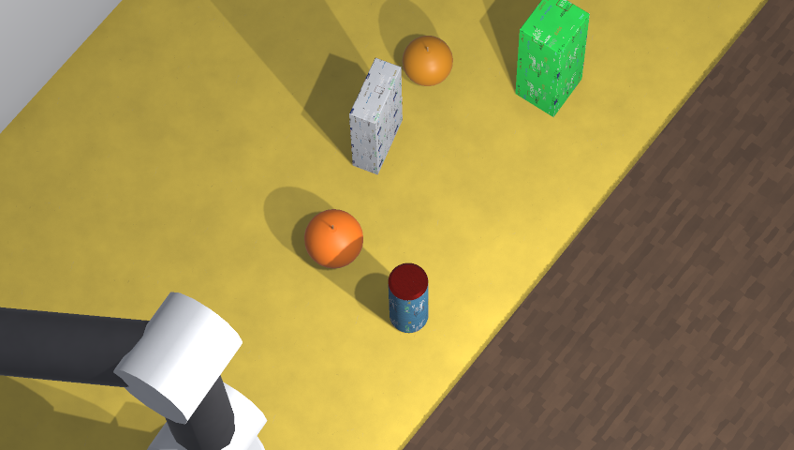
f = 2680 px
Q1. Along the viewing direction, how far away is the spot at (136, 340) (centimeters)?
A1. The image puts the spot at (136, 340) at a depth of 315 centimeters.

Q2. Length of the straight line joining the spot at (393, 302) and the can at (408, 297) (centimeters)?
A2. The spot at (393, 302) and the can at (408, 297) are 4 centimeters apart.

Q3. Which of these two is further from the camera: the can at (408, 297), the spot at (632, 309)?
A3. Between the can at (408, 297) and the spot at (632, 309), the one lying at greater depth is the spot at (632, 309).

